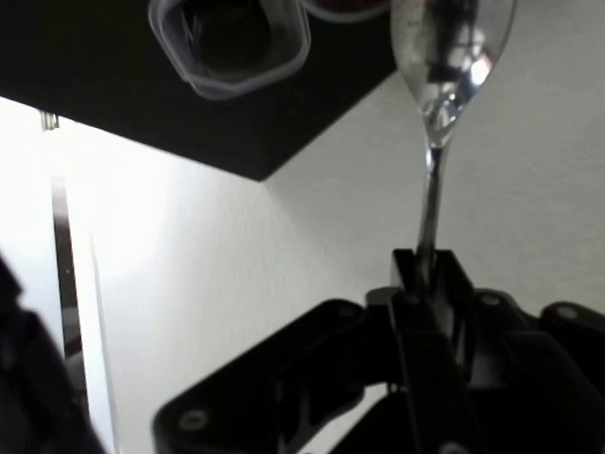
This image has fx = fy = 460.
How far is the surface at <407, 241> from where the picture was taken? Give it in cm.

Somewhere near 39.5 cm.

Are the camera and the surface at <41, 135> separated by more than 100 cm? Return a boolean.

false

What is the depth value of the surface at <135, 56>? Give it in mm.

331 mm.

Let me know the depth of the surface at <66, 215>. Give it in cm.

It's 71.1 cm away.

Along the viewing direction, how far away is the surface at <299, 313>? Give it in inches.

The surface at <299, 313> sits about 17.8 in away.

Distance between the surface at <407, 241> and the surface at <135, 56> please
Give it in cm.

I'd say 25.2 cm.

